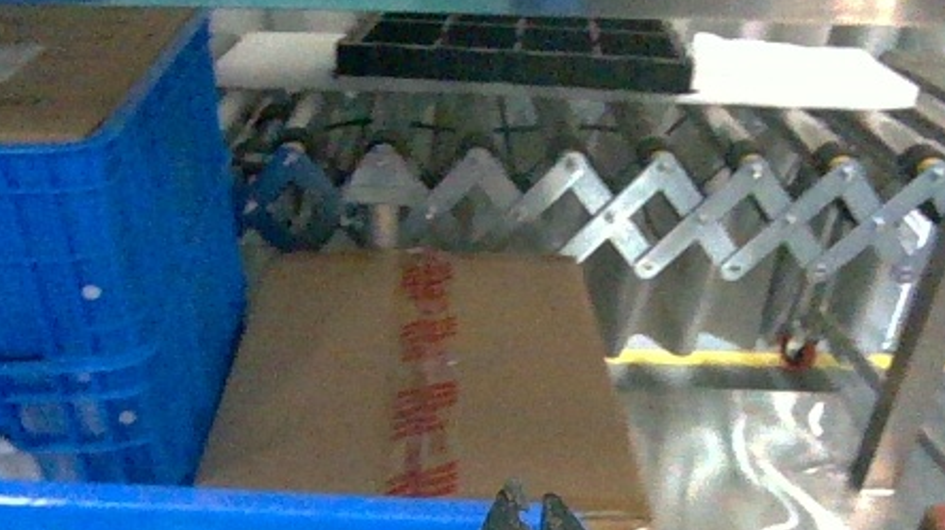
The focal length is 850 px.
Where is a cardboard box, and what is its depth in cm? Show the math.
Position in the image: (416, 371)
Opposite edges: (238, 357), (613, 395)
Size in the image = sqrt((613 - 238)^2 + (395 - 357)^2) = 377 px
Actual size ≈ 37.1 cm
Distance = focal length * actual size / size in the image = 850 * 37.1 / 377 = 83.6 cm
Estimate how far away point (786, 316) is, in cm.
176.5
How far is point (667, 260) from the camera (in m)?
1.07
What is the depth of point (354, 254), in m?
1.02
